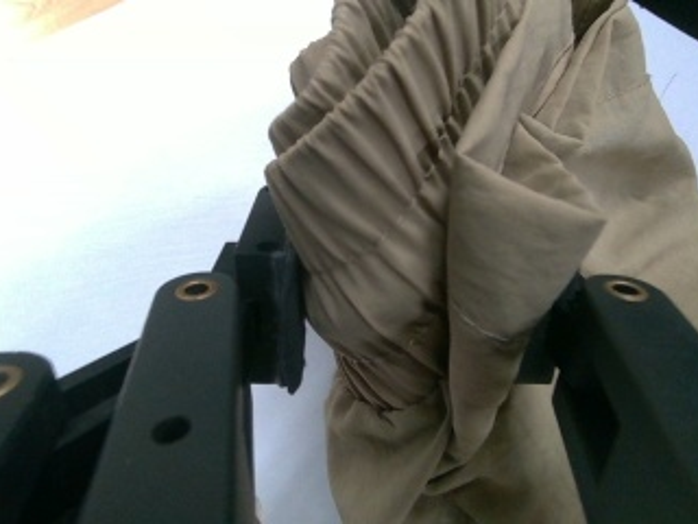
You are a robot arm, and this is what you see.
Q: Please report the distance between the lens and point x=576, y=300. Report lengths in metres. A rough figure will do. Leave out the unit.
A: 0.08
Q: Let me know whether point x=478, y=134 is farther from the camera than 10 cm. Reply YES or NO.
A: NO.
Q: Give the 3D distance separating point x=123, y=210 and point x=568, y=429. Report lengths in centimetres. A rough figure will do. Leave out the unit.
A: 21
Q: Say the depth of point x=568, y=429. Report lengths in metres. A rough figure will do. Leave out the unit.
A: 0.08
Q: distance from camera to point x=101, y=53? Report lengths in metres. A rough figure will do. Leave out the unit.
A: 0.26
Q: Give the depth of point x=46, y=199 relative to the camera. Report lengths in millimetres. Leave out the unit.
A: 222
